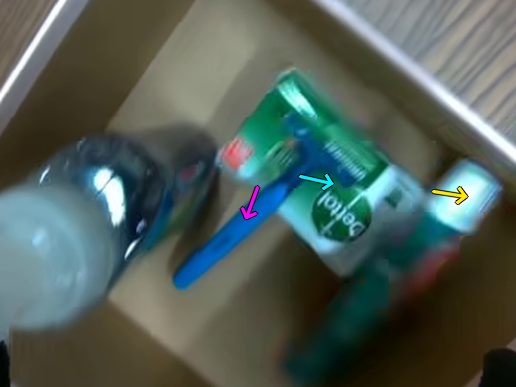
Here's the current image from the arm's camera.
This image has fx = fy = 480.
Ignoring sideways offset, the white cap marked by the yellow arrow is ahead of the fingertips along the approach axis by 11.2 centimetres.
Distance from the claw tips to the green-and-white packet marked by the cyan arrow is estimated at 13.4 centimetres.
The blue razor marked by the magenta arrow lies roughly 13.0 centimetres from the fingertips.
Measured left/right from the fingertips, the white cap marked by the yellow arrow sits 9.3 centimetres to the right.
